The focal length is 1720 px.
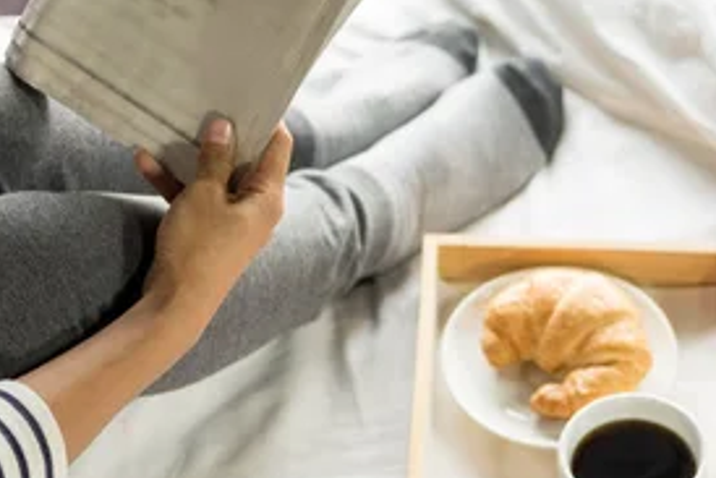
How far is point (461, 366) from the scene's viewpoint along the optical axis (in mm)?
1112

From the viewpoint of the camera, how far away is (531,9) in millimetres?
1381

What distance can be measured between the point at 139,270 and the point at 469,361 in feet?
0.85

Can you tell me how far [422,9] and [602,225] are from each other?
302 mm

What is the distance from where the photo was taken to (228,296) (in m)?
1.04

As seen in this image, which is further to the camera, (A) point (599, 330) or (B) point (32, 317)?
(A) point (599, 330)

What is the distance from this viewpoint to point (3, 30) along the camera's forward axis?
143 cm

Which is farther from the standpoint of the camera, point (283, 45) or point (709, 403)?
point (709, 403)

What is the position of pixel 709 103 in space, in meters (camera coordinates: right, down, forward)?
(0.26, -0.10, 1.25)

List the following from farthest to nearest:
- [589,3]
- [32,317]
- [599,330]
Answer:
[589,3]
[599,330]
[32,317]

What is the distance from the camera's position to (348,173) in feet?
3.95

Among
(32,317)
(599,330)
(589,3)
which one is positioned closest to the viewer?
(32,317)

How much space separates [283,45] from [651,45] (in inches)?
18.3

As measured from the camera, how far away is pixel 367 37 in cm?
144

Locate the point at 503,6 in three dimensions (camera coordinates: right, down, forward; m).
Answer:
(0.12, -0.19, 1.41)

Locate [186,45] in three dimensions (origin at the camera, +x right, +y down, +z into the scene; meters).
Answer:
(-0.09, -0.10, 0.93)

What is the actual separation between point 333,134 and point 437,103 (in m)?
0.09

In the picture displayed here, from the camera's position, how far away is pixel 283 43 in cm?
92

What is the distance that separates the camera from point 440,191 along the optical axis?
123 centimetres

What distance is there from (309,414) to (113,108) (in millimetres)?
264

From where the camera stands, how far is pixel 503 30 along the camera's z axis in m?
1.40

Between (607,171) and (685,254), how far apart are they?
150 millimetres
